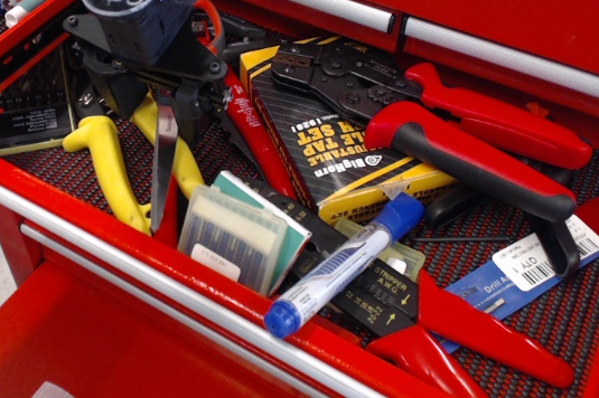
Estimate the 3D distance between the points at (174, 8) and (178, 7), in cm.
0.4
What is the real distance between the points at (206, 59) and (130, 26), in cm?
4.5
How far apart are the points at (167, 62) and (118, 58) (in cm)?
2.7
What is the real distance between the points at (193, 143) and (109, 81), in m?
0.059
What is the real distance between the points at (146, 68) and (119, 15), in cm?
4.5
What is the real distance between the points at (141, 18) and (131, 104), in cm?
10.0
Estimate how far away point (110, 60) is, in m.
0.384
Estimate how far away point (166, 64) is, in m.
0.354
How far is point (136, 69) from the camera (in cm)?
35.7
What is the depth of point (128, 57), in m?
0.355
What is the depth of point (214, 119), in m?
0.404
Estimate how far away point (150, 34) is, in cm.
33.8
